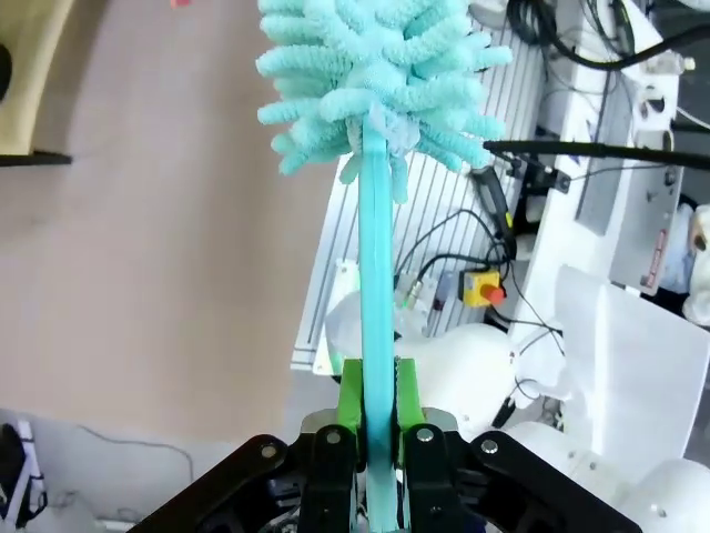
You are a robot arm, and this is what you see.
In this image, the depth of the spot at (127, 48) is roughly 0.42 metres.
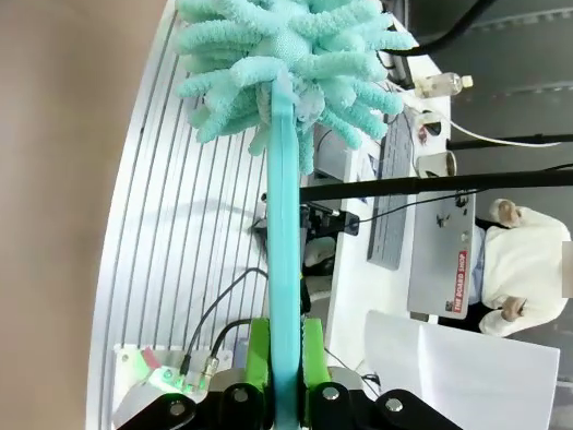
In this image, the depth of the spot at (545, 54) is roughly 2.12 metres.
